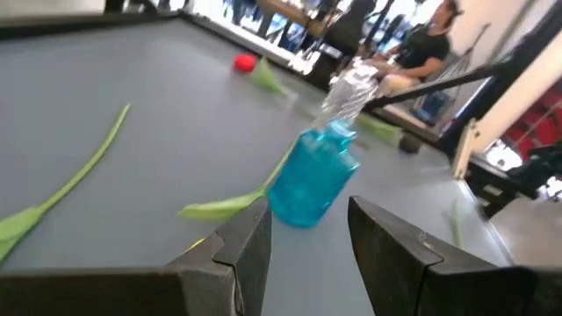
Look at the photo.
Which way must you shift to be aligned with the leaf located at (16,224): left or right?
It's left for the leaf located at (16,224).
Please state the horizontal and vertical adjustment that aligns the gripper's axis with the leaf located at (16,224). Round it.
Move the gripper 18 centimetres left and 4 centimetres down.
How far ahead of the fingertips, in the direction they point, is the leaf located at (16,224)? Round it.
Approx. 6 centimetres.
